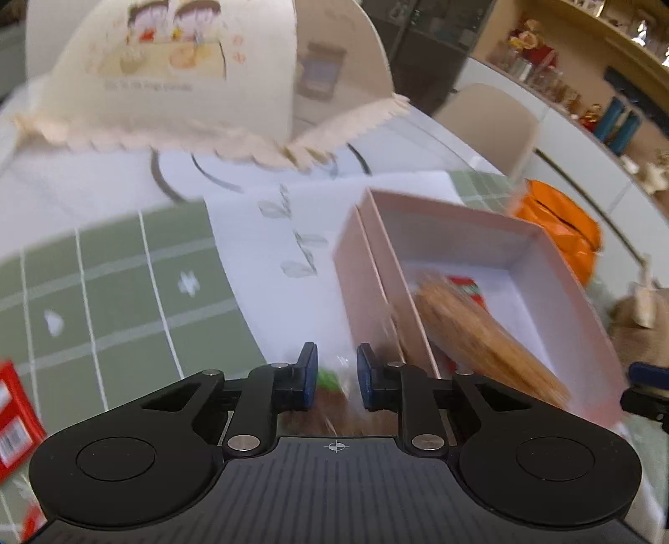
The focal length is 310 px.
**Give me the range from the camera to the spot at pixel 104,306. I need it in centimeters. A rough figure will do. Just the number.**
15

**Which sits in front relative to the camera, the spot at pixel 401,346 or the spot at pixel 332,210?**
spot at pixel 401,346

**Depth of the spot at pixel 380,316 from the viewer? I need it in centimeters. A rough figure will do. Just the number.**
16

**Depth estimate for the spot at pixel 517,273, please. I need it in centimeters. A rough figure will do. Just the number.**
28

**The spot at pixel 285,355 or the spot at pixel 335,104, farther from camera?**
spot at pixel 335,104

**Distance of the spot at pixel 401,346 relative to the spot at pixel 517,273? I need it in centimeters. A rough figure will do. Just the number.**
21

